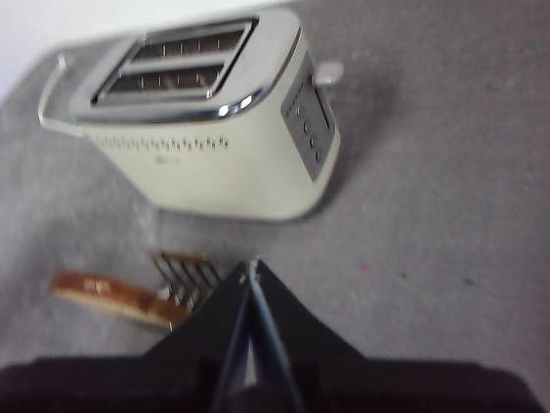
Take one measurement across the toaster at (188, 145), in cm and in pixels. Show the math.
Real span ≈ 20.9 cm
Edge pixels: (187, 211), (192, 25)
Span in pixels = √((192 - 187)² + (211 - 25)²) = 186 px
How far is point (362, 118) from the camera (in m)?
0.55
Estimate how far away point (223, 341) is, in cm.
8.5
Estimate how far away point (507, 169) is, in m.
0.43
